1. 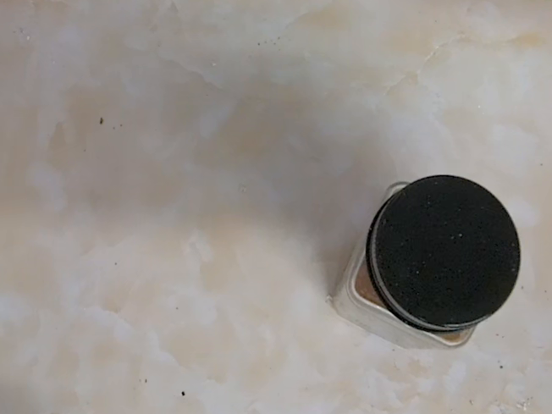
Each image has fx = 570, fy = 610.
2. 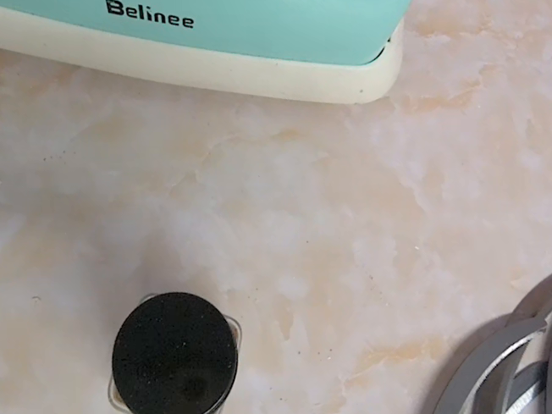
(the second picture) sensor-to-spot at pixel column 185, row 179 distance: 317 mm
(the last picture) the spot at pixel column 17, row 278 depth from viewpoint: 288 mm
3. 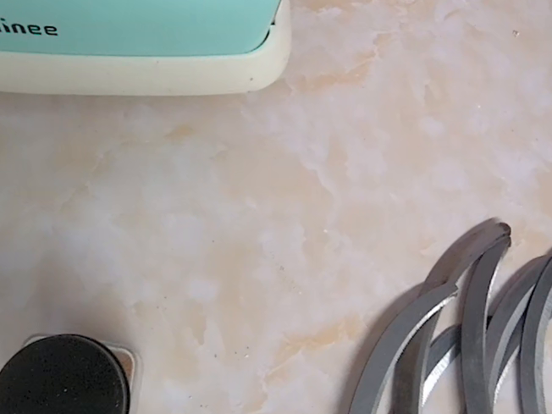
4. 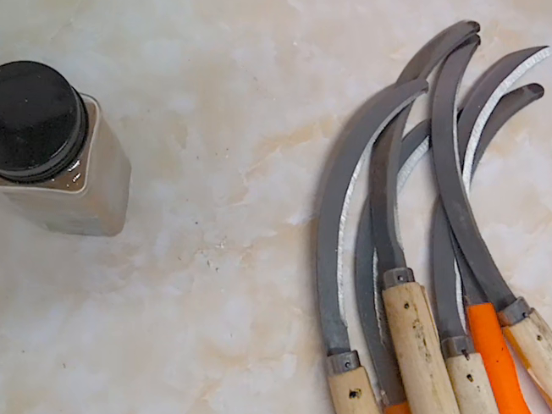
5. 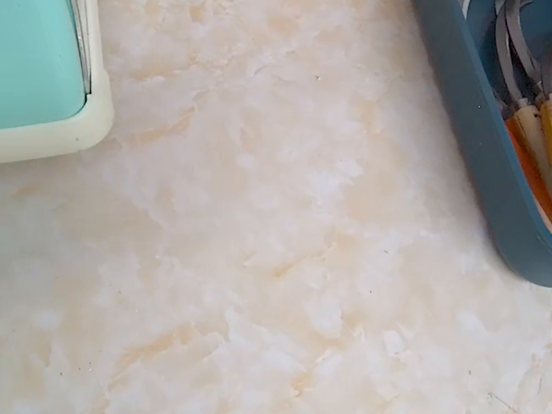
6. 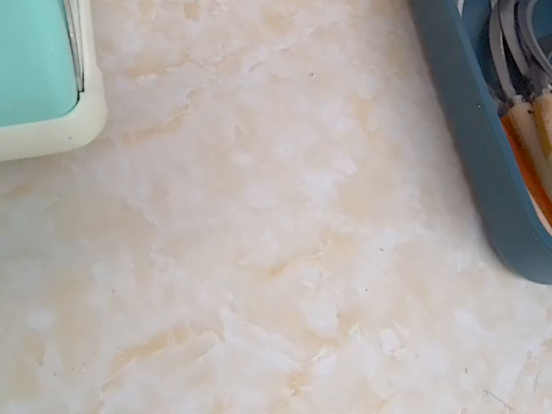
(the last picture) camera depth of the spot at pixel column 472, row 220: 450 mm
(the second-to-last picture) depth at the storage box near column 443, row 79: 485 mm
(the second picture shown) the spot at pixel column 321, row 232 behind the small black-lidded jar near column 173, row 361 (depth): 133 mm
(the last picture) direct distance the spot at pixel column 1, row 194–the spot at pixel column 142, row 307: 116 mm
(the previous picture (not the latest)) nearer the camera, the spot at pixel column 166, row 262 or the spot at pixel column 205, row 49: the spot at pixel column 166, row 262
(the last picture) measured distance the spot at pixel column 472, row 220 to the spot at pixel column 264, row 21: 229 mm
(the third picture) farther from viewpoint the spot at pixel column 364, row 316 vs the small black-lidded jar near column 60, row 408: the spot at pixel column 364, row 316
